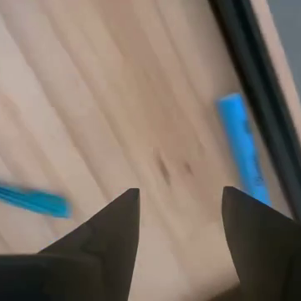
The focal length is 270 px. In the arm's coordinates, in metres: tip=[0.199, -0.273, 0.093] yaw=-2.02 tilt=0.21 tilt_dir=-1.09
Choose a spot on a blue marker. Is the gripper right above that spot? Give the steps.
Blue marker: pixel (242, 150)
Where the gripper would land: (153, 149)
Gap right in the image ≈ 0.068 m
Gap up in the image ≈ -0.001 m
Image right, in the arm's axes = (cos(yaw), sin(yaw)) = (cos(-2.02), sin(-2.02)) = (-0.434, -0.901)
Image up, in the arm's axes = (-sin(yaw), cos(yaw)) = (0.901, -0.434)
Move = gap right × image right + gap up × image up = 0.068 × (-0.434, -0.901) + (-0.001) × (0.901, -0.434) = (-0.030, -0.061) m
New position = tip + move = (0.199, -0.273) + (-0.030, -0.061) = (0.169, -0.334) m
Distance to move = √((-0.030)² + (-0.061)²) = 0.068 m
Lined up (within 0.02 m)? 0.068 ≥ 0.02, so no
